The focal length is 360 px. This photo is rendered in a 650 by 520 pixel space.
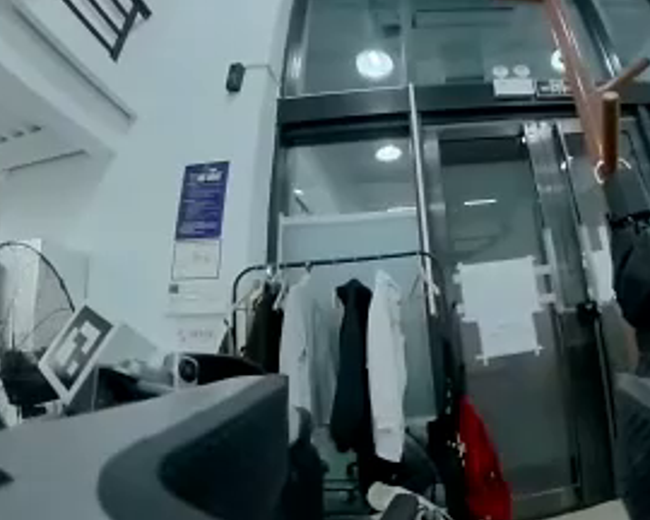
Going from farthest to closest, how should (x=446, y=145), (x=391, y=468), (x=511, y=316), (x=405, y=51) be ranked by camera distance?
1. (x=405, y=51)
2. (x=446, y=145)
3. (x=511, y=316)
4. (x=391, y=468)

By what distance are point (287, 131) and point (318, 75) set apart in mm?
586

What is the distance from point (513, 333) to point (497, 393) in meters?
0.34

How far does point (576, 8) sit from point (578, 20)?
0.15m

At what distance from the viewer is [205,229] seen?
6.546 feet

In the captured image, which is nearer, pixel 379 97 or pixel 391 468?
pixel 391 468

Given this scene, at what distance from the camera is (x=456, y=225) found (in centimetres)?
198.8

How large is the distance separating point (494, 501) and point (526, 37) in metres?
3.05

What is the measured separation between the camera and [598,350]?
5.277ft

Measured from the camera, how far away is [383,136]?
2250 millimetres

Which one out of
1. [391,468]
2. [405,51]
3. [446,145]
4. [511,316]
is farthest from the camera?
[405,51]

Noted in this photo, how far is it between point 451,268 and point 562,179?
89.3 cm

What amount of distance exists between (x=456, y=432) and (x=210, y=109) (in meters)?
2.17

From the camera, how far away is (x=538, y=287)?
1.78 metres

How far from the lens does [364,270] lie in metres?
1.91

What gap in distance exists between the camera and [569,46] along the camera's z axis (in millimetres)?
337

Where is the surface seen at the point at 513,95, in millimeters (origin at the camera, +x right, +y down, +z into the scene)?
(1151, -1048, 1924)

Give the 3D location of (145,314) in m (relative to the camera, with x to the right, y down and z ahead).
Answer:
(-0.963, 0.296, 2.005)

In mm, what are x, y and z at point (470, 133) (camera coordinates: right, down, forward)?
(879, -789, 2043)

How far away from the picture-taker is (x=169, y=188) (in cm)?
211.9

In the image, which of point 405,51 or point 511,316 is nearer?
point 511,316

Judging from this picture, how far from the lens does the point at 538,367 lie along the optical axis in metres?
1.72

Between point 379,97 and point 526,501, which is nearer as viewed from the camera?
point 526,501
